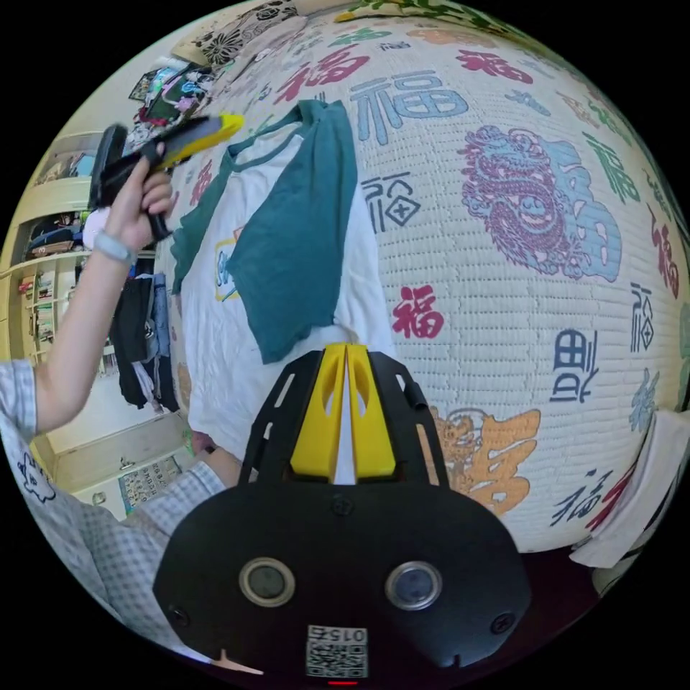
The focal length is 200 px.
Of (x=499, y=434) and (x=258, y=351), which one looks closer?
(x=499, y=434)

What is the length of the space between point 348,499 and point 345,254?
18.0cm

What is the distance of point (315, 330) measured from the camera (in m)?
0.204

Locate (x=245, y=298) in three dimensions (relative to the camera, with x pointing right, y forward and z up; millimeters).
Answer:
(-132, 241, 71)

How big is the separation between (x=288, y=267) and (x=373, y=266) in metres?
0.095

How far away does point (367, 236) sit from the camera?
15.8cm

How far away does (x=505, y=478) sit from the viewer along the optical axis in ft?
0.445

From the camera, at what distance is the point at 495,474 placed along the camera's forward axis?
140mm

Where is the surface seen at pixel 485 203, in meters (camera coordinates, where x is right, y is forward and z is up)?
(0.108, 0.108, 0.115)

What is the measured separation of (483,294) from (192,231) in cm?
50.5

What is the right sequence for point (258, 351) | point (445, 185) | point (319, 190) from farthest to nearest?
point (258, 351)
point (319, 190)
point (445, 185)

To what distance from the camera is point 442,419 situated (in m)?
0.159

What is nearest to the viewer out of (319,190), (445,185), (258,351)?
(445,185)

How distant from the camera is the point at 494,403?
0.135 meters

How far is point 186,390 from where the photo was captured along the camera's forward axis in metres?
0.458

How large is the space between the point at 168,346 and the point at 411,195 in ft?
2.326

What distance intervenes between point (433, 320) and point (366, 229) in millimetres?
97

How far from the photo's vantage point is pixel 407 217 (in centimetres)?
14.0

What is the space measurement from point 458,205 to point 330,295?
137mm

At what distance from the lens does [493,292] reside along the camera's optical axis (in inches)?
4.85

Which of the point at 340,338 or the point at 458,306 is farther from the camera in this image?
the point at 340,338

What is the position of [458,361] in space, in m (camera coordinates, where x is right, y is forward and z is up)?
(0.089, 0.145, -0.007)

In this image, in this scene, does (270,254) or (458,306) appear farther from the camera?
(270,254)
